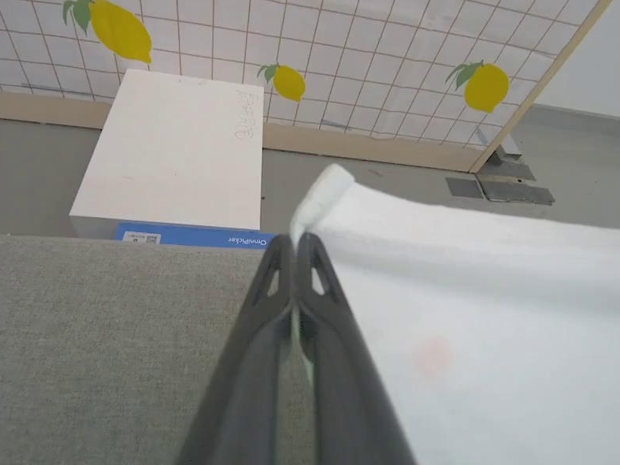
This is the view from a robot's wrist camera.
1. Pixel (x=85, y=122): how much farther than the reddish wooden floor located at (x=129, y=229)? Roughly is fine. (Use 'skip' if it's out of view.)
skip
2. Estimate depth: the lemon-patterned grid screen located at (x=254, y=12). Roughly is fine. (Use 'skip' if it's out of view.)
54 centimeters
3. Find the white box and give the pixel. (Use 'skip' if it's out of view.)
(x=175, y=154)
